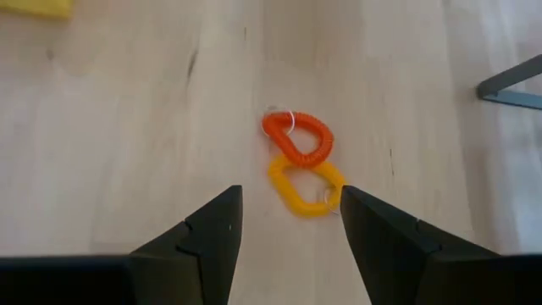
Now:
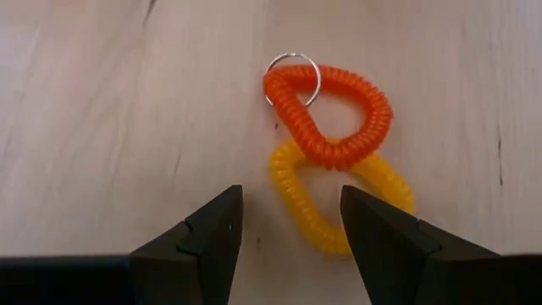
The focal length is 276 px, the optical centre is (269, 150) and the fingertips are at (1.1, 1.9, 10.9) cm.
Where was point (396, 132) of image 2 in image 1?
[337, 148]
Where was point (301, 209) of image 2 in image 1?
[289, 194]
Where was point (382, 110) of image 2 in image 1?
[328, 136]
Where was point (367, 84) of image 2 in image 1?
[319, 122]
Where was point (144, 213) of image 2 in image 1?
[196, 201]
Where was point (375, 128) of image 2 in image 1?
[325, 146]
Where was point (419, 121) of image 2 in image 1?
[348, 141]
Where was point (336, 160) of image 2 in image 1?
[308, 165]
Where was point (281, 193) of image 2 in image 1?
[275, 185]
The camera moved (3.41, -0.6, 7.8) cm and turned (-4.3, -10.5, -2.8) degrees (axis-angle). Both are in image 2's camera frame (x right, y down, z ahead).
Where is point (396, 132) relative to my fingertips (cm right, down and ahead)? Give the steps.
Same point in image 1: (337, 148)
Lens distortion: small
Corrected for the turn = (337, 148) rotated by (4.3, 10.5, 2.8) degrees = (395, 131)
Parallax in x = 395 - 396 = -1 px, too small to triangulate
Depth ≈ 12.0 cm
Right of the camera = (x - centre x) * depth / focal length = (396 - 269) * 12.0 / 276 = 5.5 cm
Down from the camera = (y - centre y) * depth / focal length = (132 - 150) * 12.0 / 276 = -0.8 cm
From the fingertips = (right, down, depth) - fingertips = (5.5, -0.8, 12.0) - (1.1, 1.9, 10.9) = (4.4, -2.7, 1.1) cm
Is that point where the fingertips would close? no
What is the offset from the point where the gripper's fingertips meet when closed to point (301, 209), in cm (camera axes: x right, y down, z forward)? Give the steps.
Same point in image 1: (289, 194)
Lens distortion: small
Corrected for the turn = (289, 194) rotated by (4.3, 10.5, 2.8) degrees = (339, 176)
Parallax in x = 339 - 301 = 38 px
Pixels from centre = 339 - 269 = 70 px
Depth = (focal length * move right - pixels from centre * move ahead) / parallax = (276 * 3.41 - 70 * 7.8) / 38 = (941.16 - 546) / 38 = 395.16 / 38 = 10.4 cm
Right of the camera = (x - centre x) * depth / focal length = (301 - 269) * 10.4 / 276 = 1.2 cm
Down from the camera = (y - centre y) * depth / focal length = (209 - 150) * 10.4 / 276 = 2.2 cm
From the fingertips = (right, down, depth) - fingertips = (1.2, 2.2, 10.4) - (1.1, 1.9, 10.9) = (0.1, 0.3, -0.5) cm
Is that point where the fingertips would close? yes
